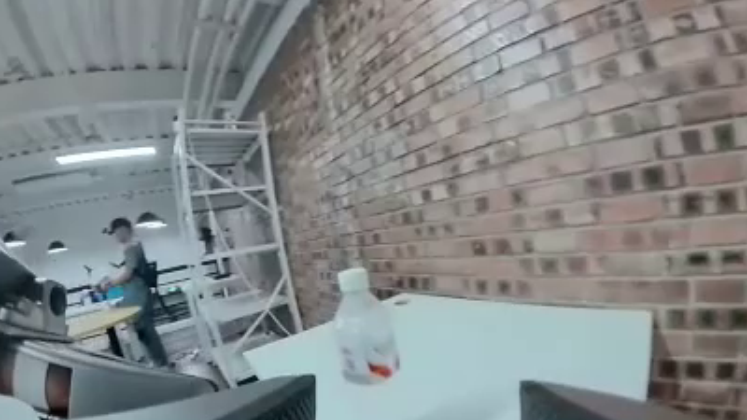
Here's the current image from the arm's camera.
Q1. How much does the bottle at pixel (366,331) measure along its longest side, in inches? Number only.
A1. 5.0

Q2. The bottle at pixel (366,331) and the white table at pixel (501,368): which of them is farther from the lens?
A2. white table

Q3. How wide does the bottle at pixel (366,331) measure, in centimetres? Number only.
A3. 6.5

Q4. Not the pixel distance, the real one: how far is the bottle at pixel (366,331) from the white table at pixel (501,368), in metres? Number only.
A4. 0.291

